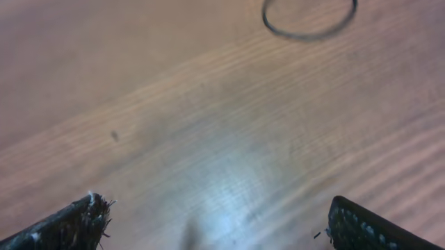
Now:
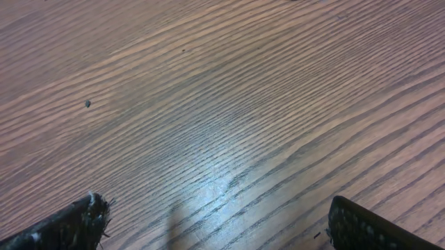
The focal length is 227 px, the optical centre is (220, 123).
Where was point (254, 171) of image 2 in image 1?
[270, 205]
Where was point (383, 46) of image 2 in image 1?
[392, 82]
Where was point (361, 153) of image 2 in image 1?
[375, 189]
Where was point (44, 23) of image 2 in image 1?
[76, 58]
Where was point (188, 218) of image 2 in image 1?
[205, 248]
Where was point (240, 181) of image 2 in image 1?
[257, 214]
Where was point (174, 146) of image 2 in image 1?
[193, 177]
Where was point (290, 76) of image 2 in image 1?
[303, 111]
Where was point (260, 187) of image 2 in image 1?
[276, 220]
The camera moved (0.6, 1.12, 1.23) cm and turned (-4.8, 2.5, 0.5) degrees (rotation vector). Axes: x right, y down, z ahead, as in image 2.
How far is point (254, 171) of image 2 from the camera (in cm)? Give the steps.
Same point in image 1: (270, 205)
Lens distortion: small
Without the rotation = (270, 205) rotated by (4.8, -2.5, -0.5) degrees = (259, 183)
Shift in y = 183 − 171 = 12 px
Pixels from centre = 183 − 123 = 60 px
Depth = (focal length × move down − pixels from centre × move ahead) ÷ shift = (227 × 1.12 − 60 × 1.23) ÷ 12 = (254.24 − 73.8) ÷ 12 = 180.44 ÷ 12 = 15.0 cm
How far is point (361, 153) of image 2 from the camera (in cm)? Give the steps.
Same point in image 1: (375, 189)
Lens distortion: small
Without the rotation = (375, 189) rotated by (4.8, -2.5, -0.5) degrees = (358, 166)
Shift in y = 166 − 153 = 13 px
Pixels from centre = 166 − 123 = 43 px
Depth = (focal length × move down − pixels from centre × move ahead) ÷ shift = (227 × 1.12 − 43 × 1.23) ÷ 13 = (254.24 − 52.89) ÷ 13 = 201.35 ÷ 13 = 15.5 cm
